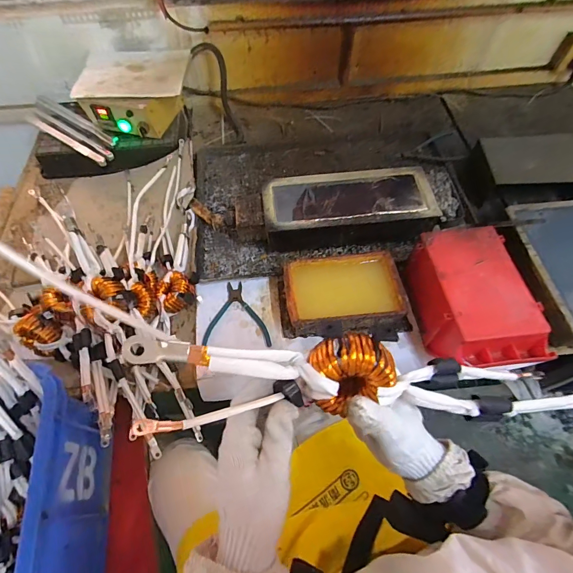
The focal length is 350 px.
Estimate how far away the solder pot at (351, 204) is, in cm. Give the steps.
Opposite edges: (263, 215), (435, 198)
Real size: about 36.5 cm
Apparent size = sqrt((435 - 263)^2 + (215 - 198)^2) = 173 px
Depth = focal length * real size / apparent size = 350 * 36.5 / 173 = 73.8 cm
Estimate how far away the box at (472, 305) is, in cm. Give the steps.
Opposite edges: (421, 236), (556, 356)
Real size: about 30.5 cm
Apparent size = sqrt((556 - 421)^2 + (356 - 236)^2) = 181 px
Depth = focal length * real size / apparent size = 350 * 30.5 / 181 = 59.0 cm
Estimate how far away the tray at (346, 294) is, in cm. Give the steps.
Opposite edges: (283, 295), (406, 295)
Real size: about 22.5 cm
Apparent size = 406 - 283 = 123 px
Depth = focal length * real size / apparent size = 350 * 22.5 / 123 = 64.0 cm
